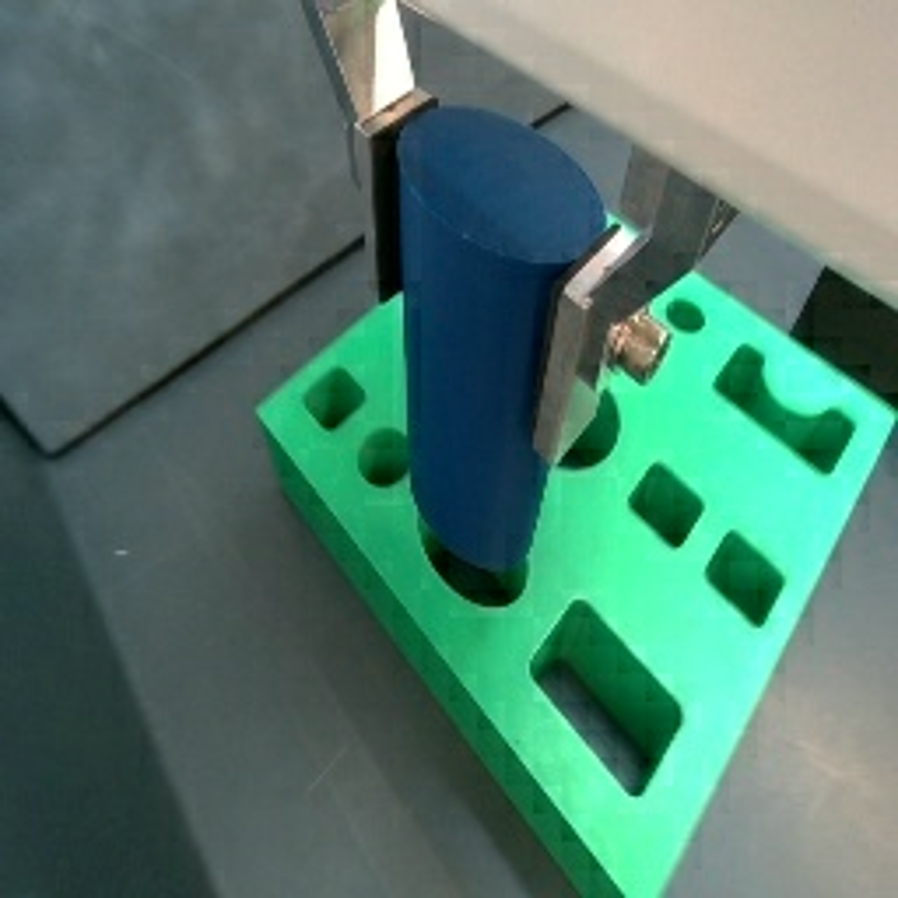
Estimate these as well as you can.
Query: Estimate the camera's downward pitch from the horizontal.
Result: 52 degrees
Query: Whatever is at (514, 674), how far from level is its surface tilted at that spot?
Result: 0 degrees
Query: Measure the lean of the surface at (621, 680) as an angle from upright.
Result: 0 degrees
